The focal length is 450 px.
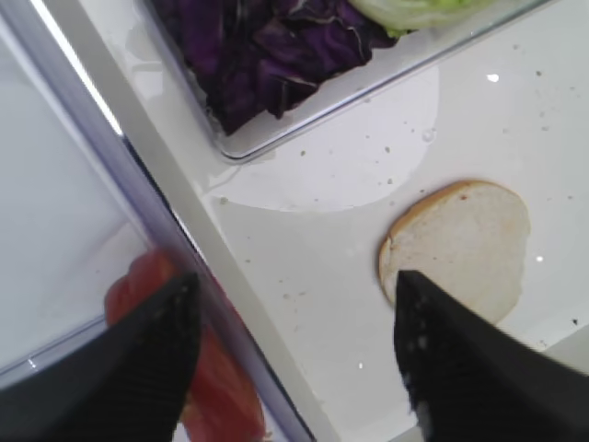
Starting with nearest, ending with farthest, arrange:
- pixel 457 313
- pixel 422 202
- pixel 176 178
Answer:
pixel 457 313 < pixel 176 178 < pixel 422 202

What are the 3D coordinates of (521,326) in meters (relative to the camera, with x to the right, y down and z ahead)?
(0.141, 0.079, 0.284)

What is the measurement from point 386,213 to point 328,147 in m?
0.05

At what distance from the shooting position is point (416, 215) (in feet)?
0.76

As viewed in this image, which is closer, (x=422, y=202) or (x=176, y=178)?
(x=176, y=178)

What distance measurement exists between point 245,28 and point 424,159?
11.5cm

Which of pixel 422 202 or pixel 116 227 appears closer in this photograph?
pixel 116 227

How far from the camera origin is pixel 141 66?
7.36 inches

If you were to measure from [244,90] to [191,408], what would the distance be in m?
0.13

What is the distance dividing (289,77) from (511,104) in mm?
125

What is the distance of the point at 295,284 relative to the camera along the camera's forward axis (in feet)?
0.78

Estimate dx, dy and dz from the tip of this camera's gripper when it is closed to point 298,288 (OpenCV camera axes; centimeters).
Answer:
(0.1, 1.9, 11.8)

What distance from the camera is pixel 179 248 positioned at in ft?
0.70

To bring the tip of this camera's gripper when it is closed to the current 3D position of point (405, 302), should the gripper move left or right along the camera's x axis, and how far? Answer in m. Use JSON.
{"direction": "right", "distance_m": 0.026}

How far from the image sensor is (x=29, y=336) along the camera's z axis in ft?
0.70

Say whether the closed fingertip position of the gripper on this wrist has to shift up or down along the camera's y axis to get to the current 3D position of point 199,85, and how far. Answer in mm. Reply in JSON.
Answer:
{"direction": "up", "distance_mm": 73}

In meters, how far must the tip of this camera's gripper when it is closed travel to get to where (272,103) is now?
0.09

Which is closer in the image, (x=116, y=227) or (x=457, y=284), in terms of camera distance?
(x=116, y=227)

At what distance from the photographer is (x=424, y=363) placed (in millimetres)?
99

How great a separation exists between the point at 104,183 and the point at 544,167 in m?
0.23

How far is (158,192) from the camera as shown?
0.20 m

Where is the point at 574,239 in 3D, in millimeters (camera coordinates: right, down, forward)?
(167, 24, 272)

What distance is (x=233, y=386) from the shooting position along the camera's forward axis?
0.17 meters

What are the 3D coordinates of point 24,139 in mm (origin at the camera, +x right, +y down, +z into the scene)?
(-112, -25, 187)

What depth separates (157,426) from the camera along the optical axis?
0.09 m

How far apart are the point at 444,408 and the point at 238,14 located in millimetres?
139

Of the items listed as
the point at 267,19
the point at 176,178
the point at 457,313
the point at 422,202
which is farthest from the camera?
the point at 422,202
